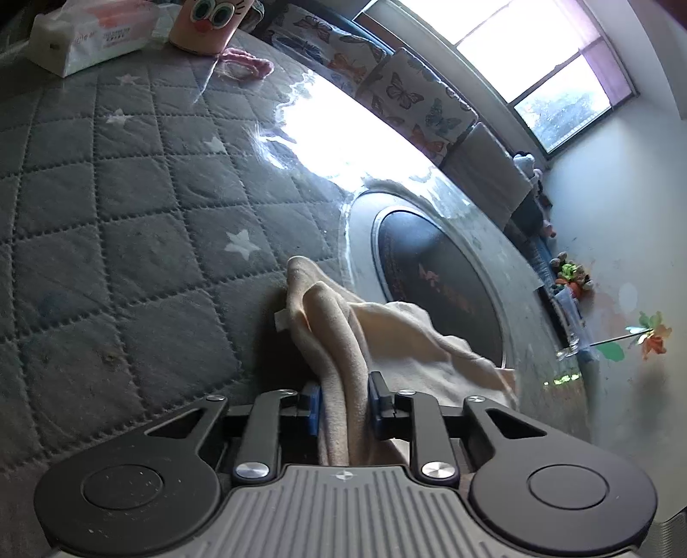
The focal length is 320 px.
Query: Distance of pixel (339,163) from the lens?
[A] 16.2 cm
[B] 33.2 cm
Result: B
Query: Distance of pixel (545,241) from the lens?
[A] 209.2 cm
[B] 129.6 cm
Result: A
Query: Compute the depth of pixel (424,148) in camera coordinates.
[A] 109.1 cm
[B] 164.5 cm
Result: B
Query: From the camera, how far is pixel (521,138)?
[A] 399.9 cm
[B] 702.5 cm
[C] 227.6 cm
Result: C
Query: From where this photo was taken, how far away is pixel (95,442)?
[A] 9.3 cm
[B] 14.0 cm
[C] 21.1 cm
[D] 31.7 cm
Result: A
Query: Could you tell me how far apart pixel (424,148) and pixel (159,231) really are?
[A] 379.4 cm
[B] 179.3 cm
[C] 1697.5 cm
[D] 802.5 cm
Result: B
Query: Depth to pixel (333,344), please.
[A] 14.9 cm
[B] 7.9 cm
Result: A
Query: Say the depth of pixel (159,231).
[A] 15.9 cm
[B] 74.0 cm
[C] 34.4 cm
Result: A
